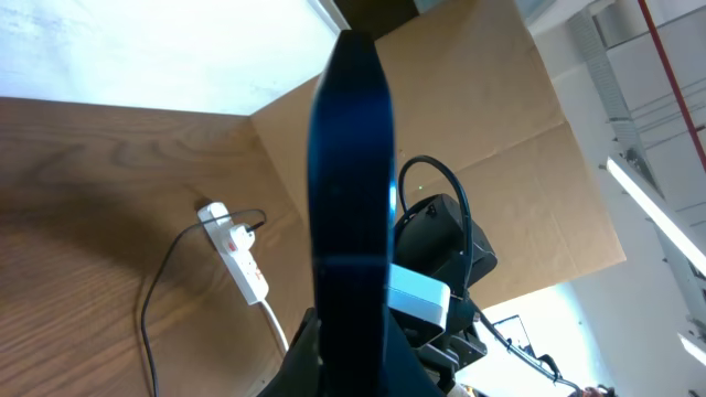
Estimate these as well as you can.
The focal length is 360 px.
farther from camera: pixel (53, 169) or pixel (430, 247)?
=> Pixel (53, 169).
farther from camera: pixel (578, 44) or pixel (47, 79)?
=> Pixel (578, 44).
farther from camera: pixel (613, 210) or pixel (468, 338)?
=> Pixel (613, 210).
